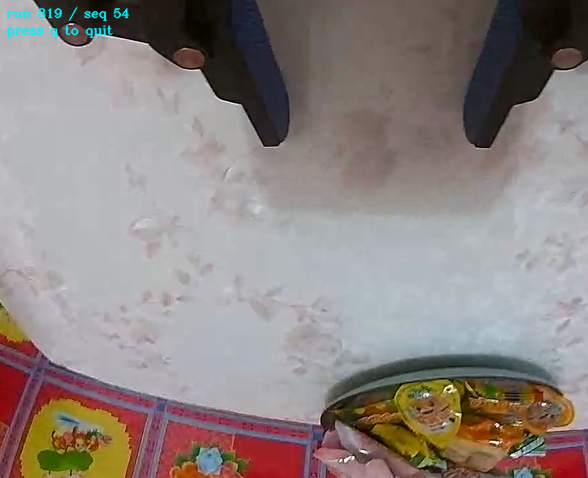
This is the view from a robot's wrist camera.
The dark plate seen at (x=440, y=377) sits 0.20 meters from the camera.
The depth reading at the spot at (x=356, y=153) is 0.13 meters.
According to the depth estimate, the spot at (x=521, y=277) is 0.16 meters from the camera.
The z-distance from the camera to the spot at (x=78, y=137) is 0.15 meters.
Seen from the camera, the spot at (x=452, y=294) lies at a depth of 0.18 meters.
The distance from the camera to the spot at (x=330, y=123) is 0.13 meters.
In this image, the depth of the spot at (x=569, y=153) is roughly 0.12 meters.
